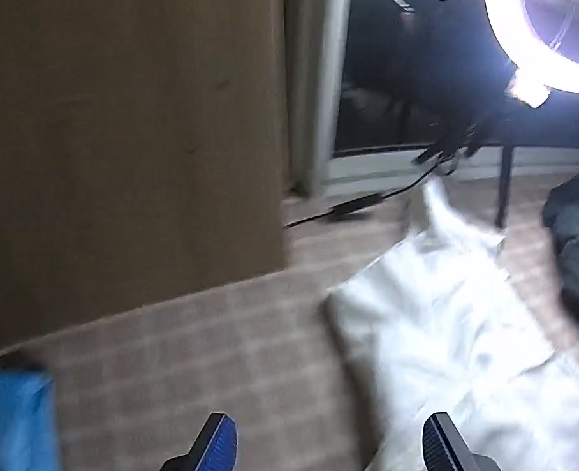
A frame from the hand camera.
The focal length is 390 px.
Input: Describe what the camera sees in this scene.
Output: A large brown panel, like the side of a cabinet, stands on a brownish floor with a faint grid pattern. To the right, crumpled white cloth lies near a bright ring light on a dark stand, with a dark window or glass pane behind it. Two dark gripper tips show at the bottom, and part of something blue is at the lower left.
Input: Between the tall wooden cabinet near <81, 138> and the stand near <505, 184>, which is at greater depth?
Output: stand
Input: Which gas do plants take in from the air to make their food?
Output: Carbon dioxide
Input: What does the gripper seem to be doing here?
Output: It may be about to handle the white cloth, but the photo doesn't make the task certain.
